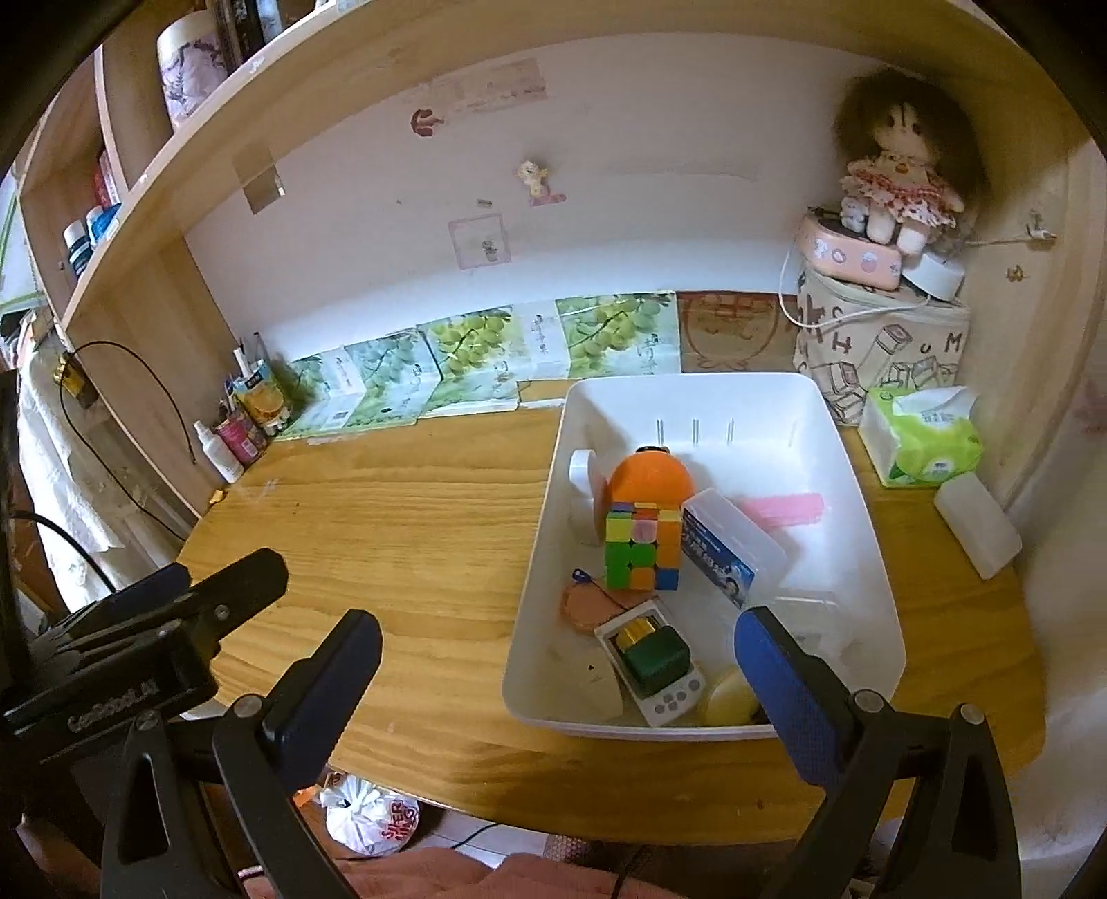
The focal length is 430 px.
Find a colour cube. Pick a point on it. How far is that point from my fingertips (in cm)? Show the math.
Where the fingertips would meet: pixel (560, 605), depth ≈ 12.9 cm
Colour cube: pixel (643, 535), depth ≈ 29.5 cm
Forward = object depth − fingertip depth = 29.5 − 12.9 = 16.6 cm
Right of the fingertips ≈ 6.0 cm
Down from the fingertips ≈ -0.3 cm
Straight-line distance = √(forward² + right² + down²) = √(16.6² + 6.0² + (-0.3)²) = 17.7 cm
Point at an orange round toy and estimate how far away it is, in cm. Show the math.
Location: (647, 476)
Opposite edges: (614, 471), (692, 481)
Span in the image = √((692 − 614)² + (481 − 471)²) = 79 px
Real span ≈ 7.1 cm
Distance from the camera = focal length × real span ÷ span in the image = 430 × 7.1 ÷ 79 = 38.6 cm
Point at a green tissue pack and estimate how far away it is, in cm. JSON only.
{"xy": [920, 438], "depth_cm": 29.6}
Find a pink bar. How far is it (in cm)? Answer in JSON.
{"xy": [789, 510], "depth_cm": 34.3}
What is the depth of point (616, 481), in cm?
37.3
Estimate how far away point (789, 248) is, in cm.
39.6
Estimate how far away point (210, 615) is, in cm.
8.7
